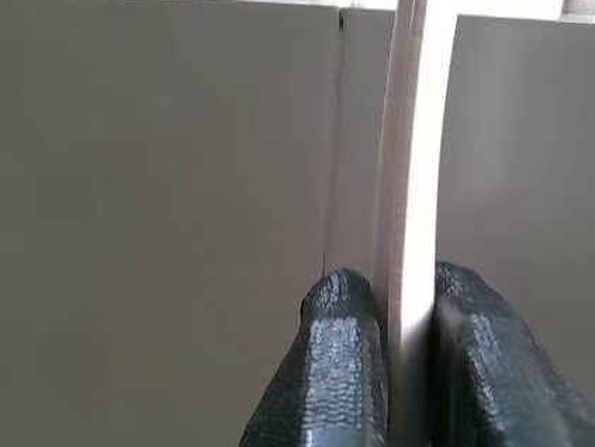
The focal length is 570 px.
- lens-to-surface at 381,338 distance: 0.080m
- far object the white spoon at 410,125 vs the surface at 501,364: the white spoon at 410,125
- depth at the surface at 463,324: 0.071m
